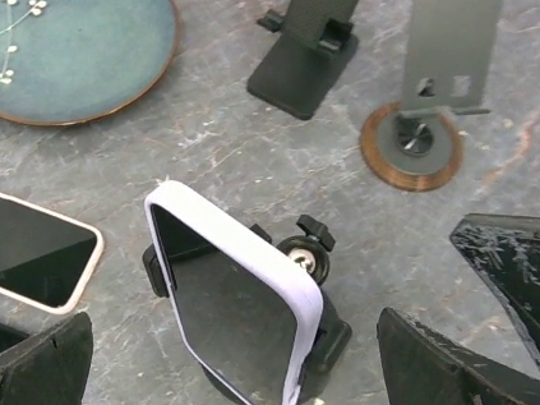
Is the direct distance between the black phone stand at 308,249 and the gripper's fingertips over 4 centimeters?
yep
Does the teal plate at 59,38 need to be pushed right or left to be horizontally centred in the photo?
right
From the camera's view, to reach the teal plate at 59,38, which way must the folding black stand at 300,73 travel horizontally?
left
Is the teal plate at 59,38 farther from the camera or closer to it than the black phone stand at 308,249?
farther
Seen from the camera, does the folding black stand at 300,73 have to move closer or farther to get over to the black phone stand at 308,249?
closer
